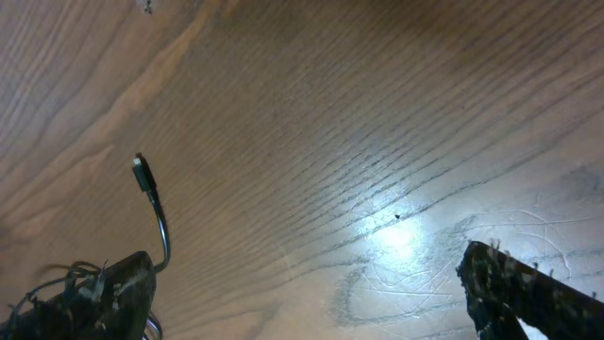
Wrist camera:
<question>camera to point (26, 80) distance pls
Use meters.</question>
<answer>About 0.250 m.</answer>
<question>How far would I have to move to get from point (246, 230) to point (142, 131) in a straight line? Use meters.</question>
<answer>About 0.109 m, straight-line.</answer>
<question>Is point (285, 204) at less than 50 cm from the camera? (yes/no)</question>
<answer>yes</answer>
